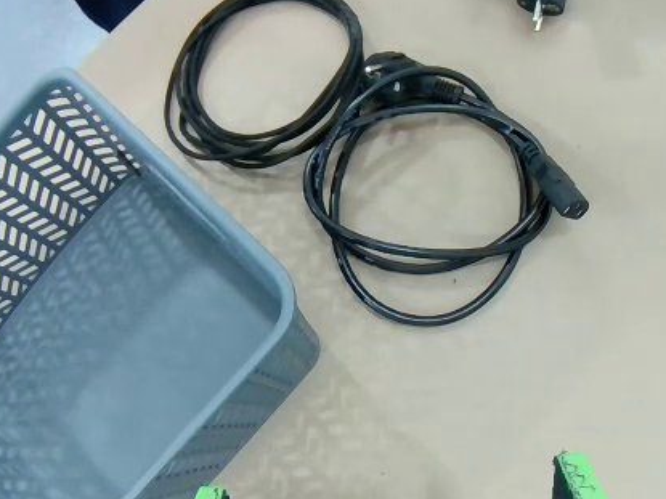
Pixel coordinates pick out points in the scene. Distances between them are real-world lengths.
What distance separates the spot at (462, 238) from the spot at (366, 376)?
10.8 cm
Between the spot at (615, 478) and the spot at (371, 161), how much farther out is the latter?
8.6 cm
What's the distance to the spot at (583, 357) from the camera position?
33.4 cm
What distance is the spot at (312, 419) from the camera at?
34.9 cm
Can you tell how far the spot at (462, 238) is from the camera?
36.9 cm
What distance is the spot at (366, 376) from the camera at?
35.2 cm
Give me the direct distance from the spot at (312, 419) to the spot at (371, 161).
17.6 cm
